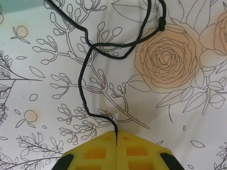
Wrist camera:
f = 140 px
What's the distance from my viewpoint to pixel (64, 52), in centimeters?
I'd estimate 8.5 cm.
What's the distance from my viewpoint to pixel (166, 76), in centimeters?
I'd estimate 8.5 cm.
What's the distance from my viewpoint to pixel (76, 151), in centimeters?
I'd estimate 6.7 cm.
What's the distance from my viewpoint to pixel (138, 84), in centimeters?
I'd estimate 8.7 cm.
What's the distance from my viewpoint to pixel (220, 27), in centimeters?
I'd estimate 7.8 cm.
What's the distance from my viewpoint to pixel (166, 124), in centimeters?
I'd estimate 9.0 cm.
